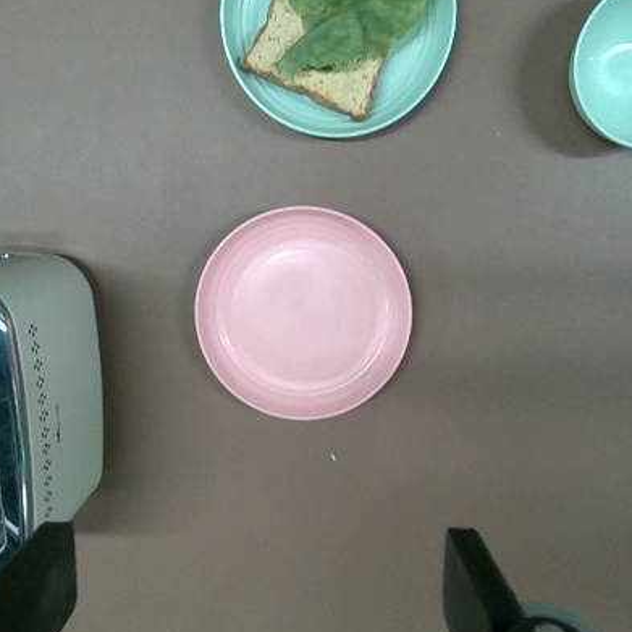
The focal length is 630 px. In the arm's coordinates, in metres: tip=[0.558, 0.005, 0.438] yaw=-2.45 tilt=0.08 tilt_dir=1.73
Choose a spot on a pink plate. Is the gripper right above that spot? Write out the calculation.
Pink plate: at (304, 294)
Spot straight below the gripper: (308, 319)
Error right in the picture: about -0.003 m
Error up in the picture: about 0.023 m
Picture right, in the arm's axes = (cos(yaw), sin(yaw)) = (cos(-2.45), sin(-2.45)) = (-0.770, -0.638)
Picture up, in the arm's axes = (-sin(yaw), cos(yaw)) = (0.638, -0.770)
Move = error right * picture right + error up * picture up = -0.003 * (-0.770, -0.638) + 0.023 * (0.638, -0.770) = (0.017, -0.016) m
Goal = tip + move = (0.558, 0.005) + (0.017, -0.016) = (0.575, -0.011) m
Length of the move = sqrt(0.017^2 + (-0.016)^2) = 0.023 m
Lined up (within 0.02 m)? 0.023 >= 0.02, so no
